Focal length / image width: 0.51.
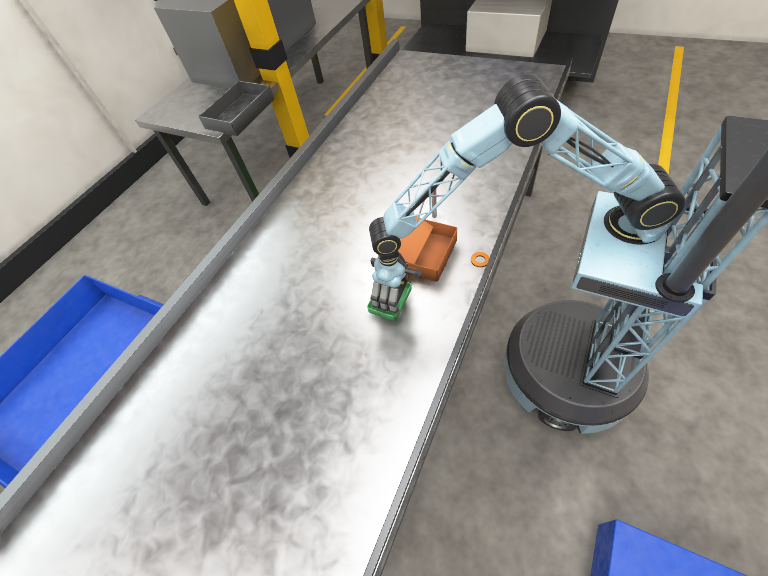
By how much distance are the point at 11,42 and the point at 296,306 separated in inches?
111.66

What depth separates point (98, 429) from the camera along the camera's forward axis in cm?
128.2

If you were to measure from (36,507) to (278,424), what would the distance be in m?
0.726

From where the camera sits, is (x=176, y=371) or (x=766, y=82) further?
(x=766, y=82)

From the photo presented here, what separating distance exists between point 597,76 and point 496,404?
3189mm

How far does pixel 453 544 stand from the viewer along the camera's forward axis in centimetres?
170.3

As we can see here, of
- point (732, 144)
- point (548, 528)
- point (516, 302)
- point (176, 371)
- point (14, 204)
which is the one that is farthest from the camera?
point (14, 204)

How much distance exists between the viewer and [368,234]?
162.9 centimetres

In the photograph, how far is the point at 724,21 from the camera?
354.8 centimetres

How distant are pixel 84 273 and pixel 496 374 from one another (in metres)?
2.929

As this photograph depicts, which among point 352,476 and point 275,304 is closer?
point 352,476

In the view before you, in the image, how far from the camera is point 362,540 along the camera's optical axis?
1022mm

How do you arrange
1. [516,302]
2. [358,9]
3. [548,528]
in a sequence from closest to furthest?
[548,528] < [516,302] < [358,9]

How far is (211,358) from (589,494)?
5.476 feet

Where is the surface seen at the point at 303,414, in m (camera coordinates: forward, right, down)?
(1.230, -0.247, 0.388)

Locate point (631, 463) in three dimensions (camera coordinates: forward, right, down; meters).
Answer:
(1.797, 1.109, 0.786)

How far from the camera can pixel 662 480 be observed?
1.746 metres

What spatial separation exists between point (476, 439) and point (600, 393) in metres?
0.598

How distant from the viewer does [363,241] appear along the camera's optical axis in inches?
63.39

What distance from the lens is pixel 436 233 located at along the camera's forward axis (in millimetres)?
1576

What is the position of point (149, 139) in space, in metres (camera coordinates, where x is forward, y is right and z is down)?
(3.508, -2.051, -1.299)

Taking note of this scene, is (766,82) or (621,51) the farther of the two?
(621,51)

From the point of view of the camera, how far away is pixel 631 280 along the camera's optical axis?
1.087 meters
